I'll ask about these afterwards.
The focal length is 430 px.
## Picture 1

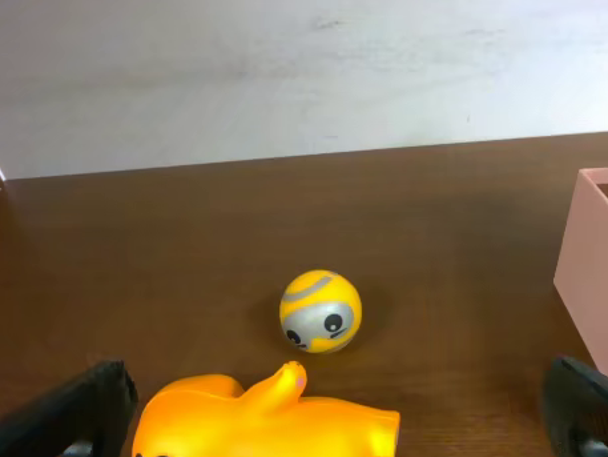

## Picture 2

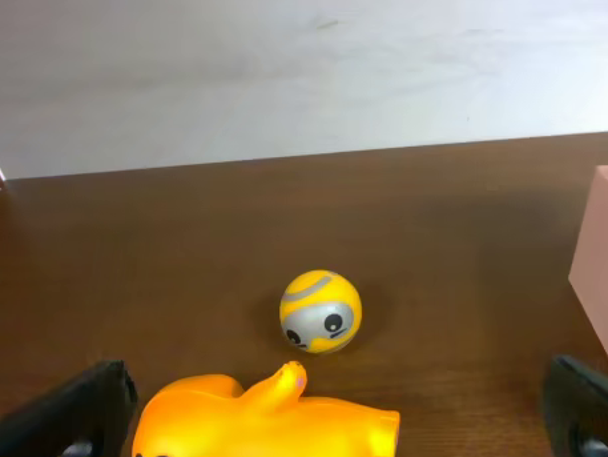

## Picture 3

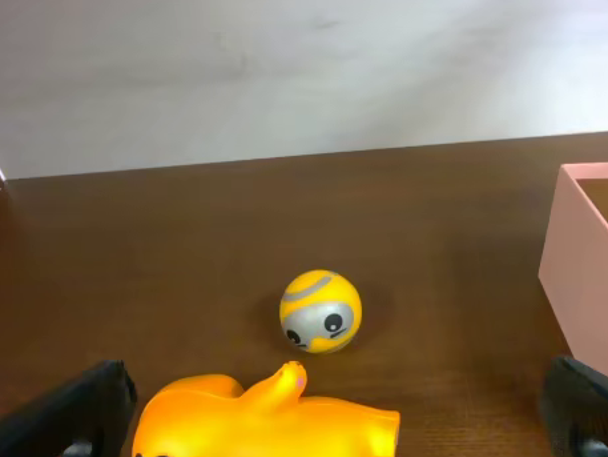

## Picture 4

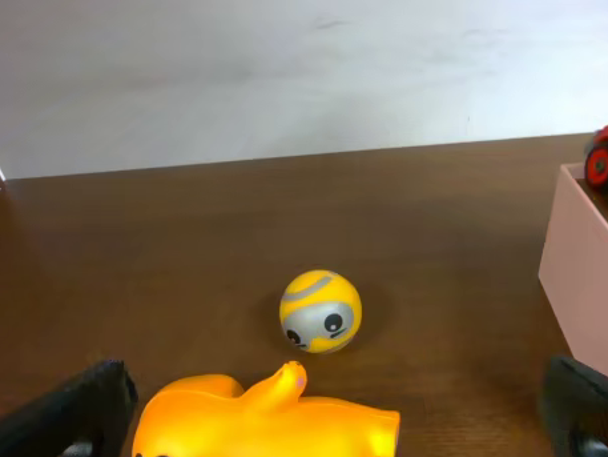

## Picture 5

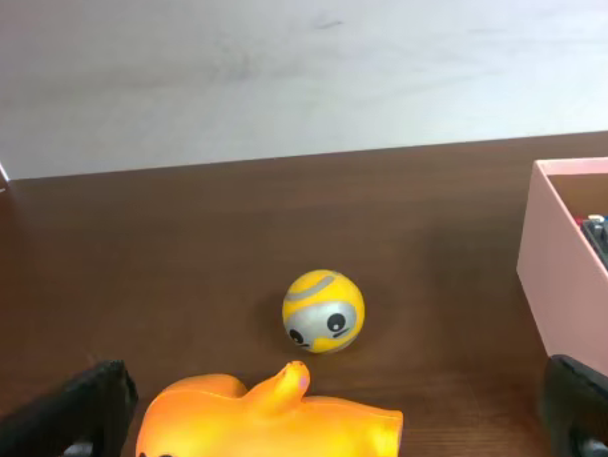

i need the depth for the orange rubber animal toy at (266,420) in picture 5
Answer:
~0.205 metres.
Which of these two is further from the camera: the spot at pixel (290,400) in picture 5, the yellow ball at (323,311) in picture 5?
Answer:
The yellow ball at (323,311) in picture 5.
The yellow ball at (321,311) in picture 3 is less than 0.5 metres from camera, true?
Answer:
Yes.
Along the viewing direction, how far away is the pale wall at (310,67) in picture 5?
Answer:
~0.553 metres.
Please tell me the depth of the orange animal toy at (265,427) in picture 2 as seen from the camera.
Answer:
~0.220 metres.
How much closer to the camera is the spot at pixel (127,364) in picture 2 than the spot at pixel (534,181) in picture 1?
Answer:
0.137 metres.
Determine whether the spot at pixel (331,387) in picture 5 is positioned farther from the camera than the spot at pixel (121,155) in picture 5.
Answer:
No.
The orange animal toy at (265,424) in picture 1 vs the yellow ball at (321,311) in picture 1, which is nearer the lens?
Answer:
The orange animal toy.
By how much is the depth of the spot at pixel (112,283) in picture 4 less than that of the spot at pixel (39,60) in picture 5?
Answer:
0.161 metres.
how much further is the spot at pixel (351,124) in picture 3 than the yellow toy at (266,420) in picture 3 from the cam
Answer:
~0.377 metres.
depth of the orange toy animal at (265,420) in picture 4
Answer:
~0.221 metres.
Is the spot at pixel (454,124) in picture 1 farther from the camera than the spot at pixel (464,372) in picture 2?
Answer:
Yes.
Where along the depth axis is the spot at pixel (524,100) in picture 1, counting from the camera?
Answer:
~0.555 metres.
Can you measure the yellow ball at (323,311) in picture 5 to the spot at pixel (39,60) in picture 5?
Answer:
~0.542 metres.
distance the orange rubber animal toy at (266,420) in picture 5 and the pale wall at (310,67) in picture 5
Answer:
~0.458 metres.
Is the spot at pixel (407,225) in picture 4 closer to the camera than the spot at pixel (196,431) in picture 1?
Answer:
No.
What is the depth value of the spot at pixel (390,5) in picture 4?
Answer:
~0.517 metres.
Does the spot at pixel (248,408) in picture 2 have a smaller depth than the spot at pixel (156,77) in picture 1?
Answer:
Yes.
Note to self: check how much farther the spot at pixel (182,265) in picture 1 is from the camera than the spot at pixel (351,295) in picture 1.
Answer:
~0.132 metres.
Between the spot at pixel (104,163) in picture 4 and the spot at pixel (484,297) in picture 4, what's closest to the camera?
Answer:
The spot at pixel (484,297) in picture 4.
